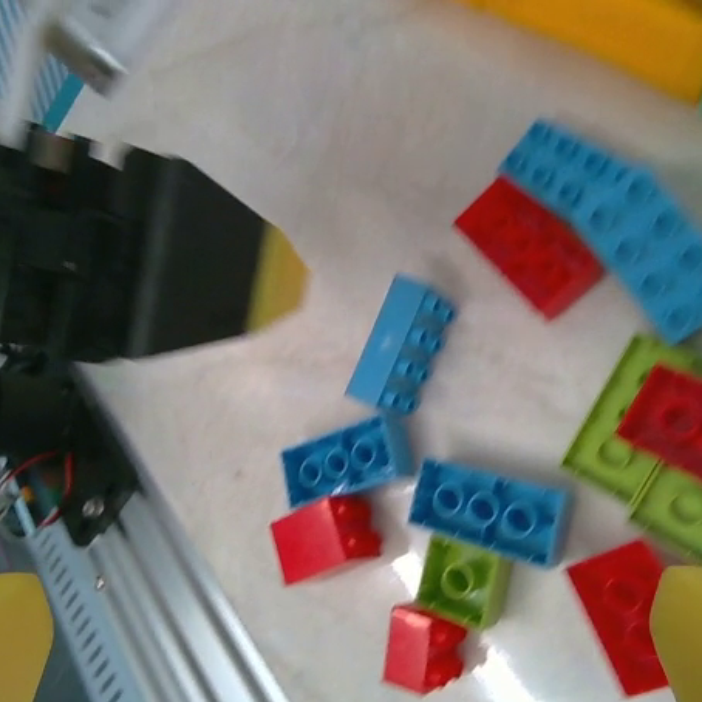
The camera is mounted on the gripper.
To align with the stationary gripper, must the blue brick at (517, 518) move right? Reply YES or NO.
NO
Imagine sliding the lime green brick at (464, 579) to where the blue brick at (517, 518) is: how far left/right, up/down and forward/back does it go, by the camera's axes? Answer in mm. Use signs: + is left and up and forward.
[-20, +28, -9]
